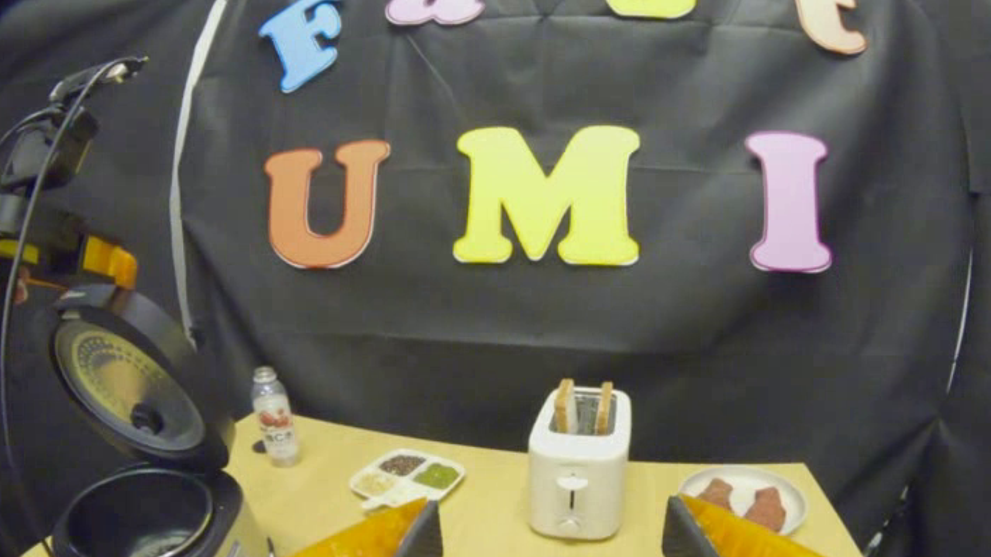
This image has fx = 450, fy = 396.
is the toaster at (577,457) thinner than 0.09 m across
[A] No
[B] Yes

[A] No

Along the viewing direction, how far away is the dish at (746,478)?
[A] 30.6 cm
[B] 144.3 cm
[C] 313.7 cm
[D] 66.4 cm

[D] 66.4 cm

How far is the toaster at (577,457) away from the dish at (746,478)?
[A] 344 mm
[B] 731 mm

[A] 344 mm

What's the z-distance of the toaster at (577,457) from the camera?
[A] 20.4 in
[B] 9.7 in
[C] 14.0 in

[A] 20.4 in

